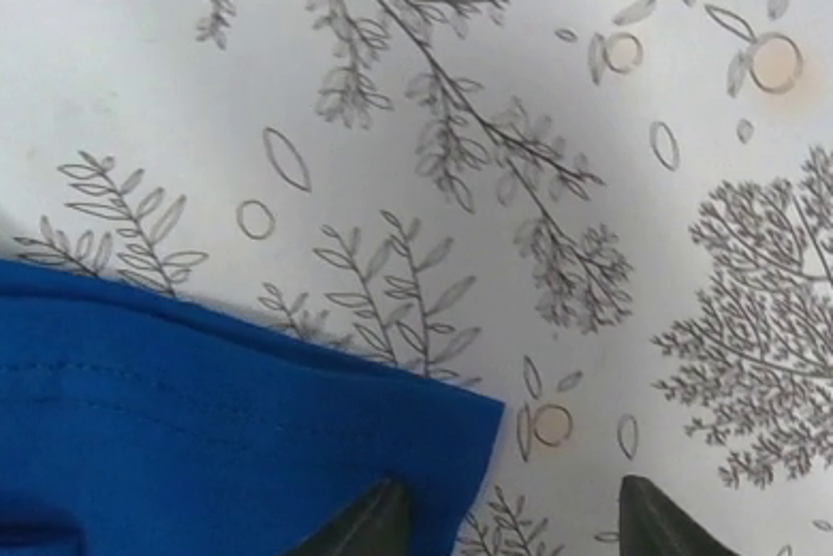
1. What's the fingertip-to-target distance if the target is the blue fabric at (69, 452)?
Around 0.077m.
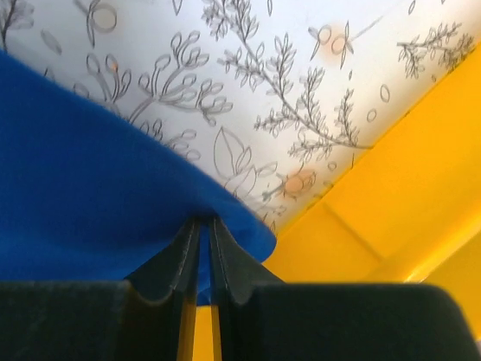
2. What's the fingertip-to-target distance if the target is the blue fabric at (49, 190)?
Around 0.064m.
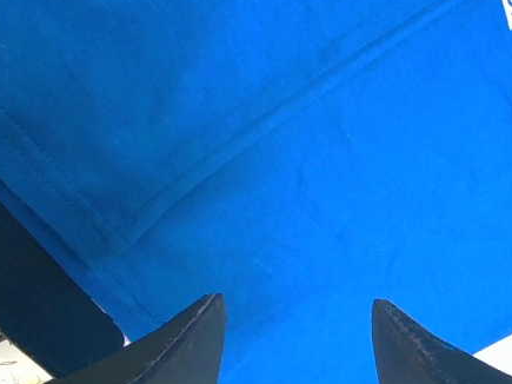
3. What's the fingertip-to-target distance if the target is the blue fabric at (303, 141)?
Around 0.088m.
